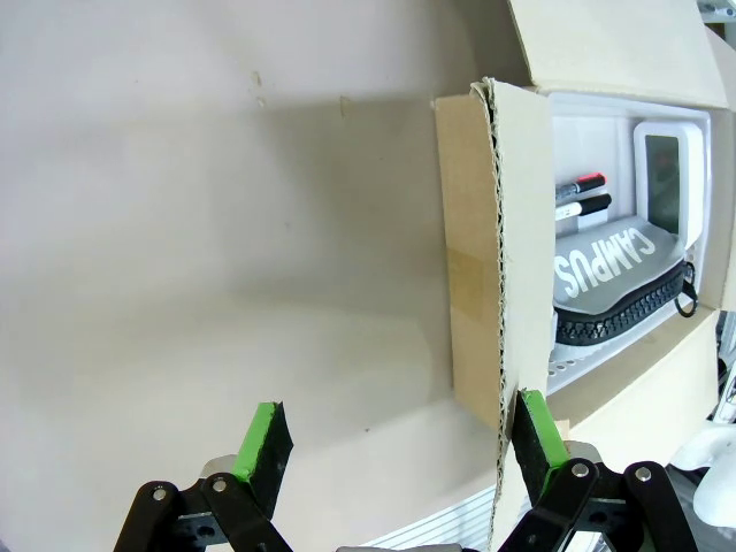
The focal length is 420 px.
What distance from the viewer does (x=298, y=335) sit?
28.3 cm

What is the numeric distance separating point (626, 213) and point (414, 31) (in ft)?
0.99

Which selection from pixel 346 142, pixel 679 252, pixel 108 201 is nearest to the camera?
pixel 108 201

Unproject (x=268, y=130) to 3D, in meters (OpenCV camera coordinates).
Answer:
(-0.060, -0.091, 0.236)

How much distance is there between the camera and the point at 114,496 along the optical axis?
25.5 cm

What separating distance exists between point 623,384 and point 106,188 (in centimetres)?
42.2

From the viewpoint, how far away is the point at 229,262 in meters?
0.25

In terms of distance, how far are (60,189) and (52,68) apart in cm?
7.4

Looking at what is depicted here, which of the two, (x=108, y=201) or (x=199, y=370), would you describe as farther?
(x=199, y=370)

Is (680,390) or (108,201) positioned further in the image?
(680,390)

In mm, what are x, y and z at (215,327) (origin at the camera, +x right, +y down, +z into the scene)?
(-98, 29, 256)

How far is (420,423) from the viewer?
1.171ft

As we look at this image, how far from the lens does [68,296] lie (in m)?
0.21

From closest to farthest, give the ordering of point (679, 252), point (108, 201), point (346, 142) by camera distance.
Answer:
1. point (108, 201)
2. point (346, 142)
3. point (679, 252)

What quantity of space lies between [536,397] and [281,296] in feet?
0.60

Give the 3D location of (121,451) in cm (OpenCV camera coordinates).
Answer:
(-17.9, 12.3, 24.9)

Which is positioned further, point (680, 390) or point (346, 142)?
point (680, 390)

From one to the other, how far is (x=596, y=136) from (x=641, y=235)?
10.7 centimetres

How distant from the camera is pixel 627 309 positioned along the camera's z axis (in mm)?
293

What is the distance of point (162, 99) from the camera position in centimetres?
20.4

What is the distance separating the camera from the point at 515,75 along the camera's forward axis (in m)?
0.29

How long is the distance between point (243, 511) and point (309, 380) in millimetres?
214

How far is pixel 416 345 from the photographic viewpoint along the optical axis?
0.33 metres
